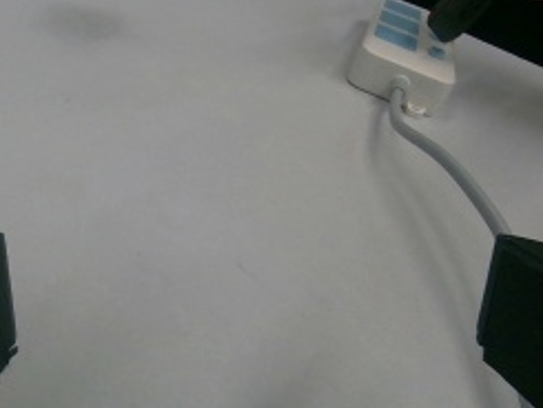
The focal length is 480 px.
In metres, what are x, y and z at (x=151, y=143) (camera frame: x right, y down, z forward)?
(-0.064, -0.032, 0.249)

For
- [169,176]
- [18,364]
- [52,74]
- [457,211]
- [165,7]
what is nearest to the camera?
[18,364]

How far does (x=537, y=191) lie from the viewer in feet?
1.12

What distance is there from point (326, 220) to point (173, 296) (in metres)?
0.10

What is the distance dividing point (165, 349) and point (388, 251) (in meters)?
0.13

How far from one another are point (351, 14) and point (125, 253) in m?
0.40

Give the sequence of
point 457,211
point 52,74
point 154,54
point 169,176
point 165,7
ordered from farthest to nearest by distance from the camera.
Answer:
1. point 165,7
2. point 154,54
3. point 457,211
4. point 52,74
5. point 169,176

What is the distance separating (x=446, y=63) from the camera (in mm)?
390

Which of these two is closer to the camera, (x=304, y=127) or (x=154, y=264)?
(x=154, y=264)

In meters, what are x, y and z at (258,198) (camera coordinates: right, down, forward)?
(-0.008, -0.003, 0.244)

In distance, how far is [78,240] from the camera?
0.19 metres

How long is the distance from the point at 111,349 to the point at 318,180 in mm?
151

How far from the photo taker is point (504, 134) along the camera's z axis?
1.295 feet

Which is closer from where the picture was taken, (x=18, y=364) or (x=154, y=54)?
(x=18, y=364)

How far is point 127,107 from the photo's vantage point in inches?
10.45

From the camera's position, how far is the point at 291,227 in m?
0.24

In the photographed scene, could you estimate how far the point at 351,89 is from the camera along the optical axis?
1.219 feet

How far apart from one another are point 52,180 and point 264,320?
0.11m

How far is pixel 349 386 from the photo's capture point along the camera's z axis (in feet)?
0.59

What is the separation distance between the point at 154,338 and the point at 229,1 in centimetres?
34.9

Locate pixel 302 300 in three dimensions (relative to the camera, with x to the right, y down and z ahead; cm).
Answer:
(1.2, 4.0, 20.4)

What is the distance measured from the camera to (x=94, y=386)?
0.15m

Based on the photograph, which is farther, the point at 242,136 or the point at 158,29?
the point at 158,29
